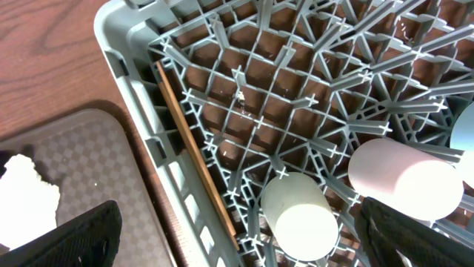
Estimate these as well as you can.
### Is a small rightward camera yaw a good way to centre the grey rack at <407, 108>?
yes

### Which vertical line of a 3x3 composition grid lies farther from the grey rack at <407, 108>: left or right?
left

